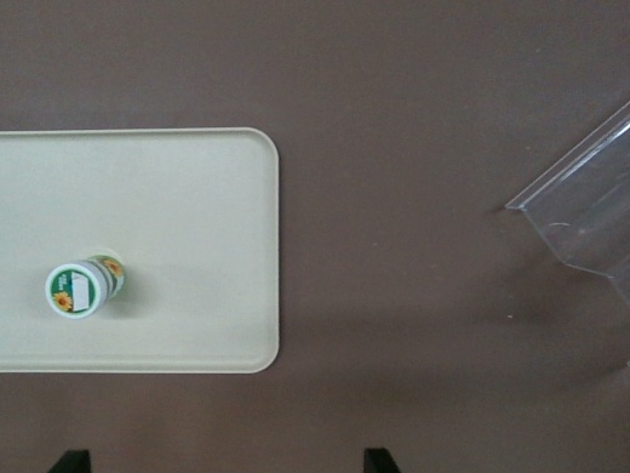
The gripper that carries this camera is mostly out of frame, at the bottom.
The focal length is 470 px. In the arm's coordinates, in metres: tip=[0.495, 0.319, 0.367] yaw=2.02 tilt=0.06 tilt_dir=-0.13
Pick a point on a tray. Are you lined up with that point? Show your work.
Tray: pixel (205, 194)
Spot straight below the gripper: (261, 281)
Offset right in the image ≈ -0.059 m
Offset up in the image ≈ 0.096 m
Image right, in the arm's axes = (cos(yaw), sin(yaw)) = (cos(2.02), sin(2.02)) = (-0.434, 0.901)
Image up, in the arm's axes = (-sin(yaw), cos(yaw)) = (-0.901, -0.434)
Move = offset right × image right + offset up × image up = -0.059 × (-0.434, 0.901) + 0.096 × (-0.901, -0.434) = (-0.061, -0.095) m
Target = tip + move = (0.495, 0.319) + (-0.061, -0.095) = (0.434, 0.224) m
Distance to move = √((-0.061)² + (-0.095)²) = 0.113 m
Lined up (within 0.02 m)? 0.113 ≥ 0.02, so no
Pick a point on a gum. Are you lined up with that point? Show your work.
Gum: pixel (81, 286)
Spot straight below the gripper: (261, 281)
Offset right in the image ≈ -0.168 m
Offset up in the image ≈ 0.011 m
Image right, in the arm's axes = (cos(yaw), sin(yaw)) = (cos(2.02), sin(2.02)) = (-0.434, 0.901)
Image up, in the arm's axes = (-sin(yaw), cos(yaw)) = (-0.901, -0.434)
Move = offset right × image right + offset up × image up = -0.168 × (-0.434, 0.901) + 0.011 × (-0.901, -0.434) = (0.063, -0.156) m
Target = tip + move = (0.495, 0.319) + (0.063, -0.156) = (0.558, 0.163) m
Distance to move = √(0.063² + (-0.156)²) = 0.168 m
Lined up (within 0.02 m)? 0.168 ≥ 0.02, so no
